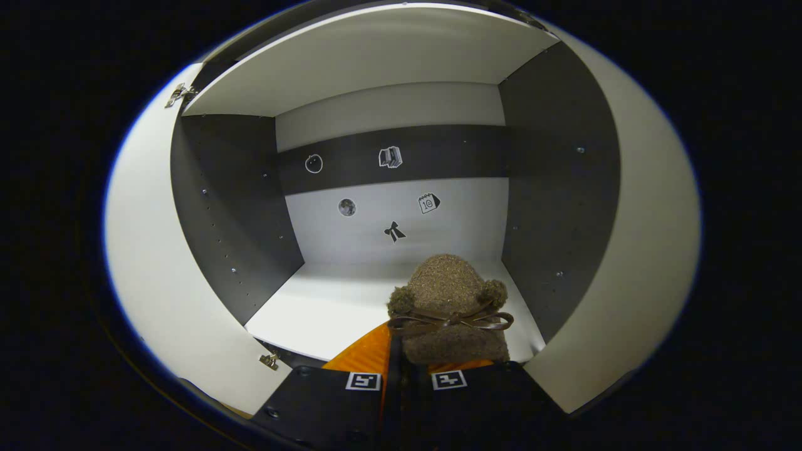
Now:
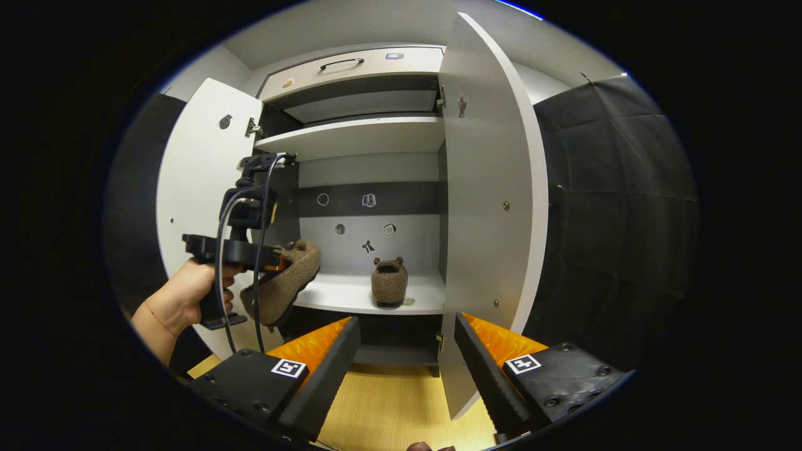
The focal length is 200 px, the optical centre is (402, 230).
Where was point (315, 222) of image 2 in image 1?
[307, 200]
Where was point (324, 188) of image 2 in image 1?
[315, 146]
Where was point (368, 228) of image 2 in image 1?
[392, 203]
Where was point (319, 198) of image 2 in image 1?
[307, 162]
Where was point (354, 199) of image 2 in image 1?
[366, 158]
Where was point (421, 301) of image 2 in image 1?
hidden
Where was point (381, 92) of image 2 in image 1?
out of view
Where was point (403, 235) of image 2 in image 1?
[451, 210]
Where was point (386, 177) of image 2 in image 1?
[417, 118]
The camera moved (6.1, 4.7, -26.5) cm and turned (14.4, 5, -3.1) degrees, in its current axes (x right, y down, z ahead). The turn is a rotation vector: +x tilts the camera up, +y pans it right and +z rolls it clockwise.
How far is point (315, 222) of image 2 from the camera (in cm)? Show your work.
Match in image 1: (307, 200)
Lens distortion: too large to triangulate
Depth ~ 68.4 cm
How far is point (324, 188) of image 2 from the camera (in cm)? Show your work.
Match in image 1: (315, 146)
Lens distortion: too large to triangulate
Depth ~ 66.8 cm
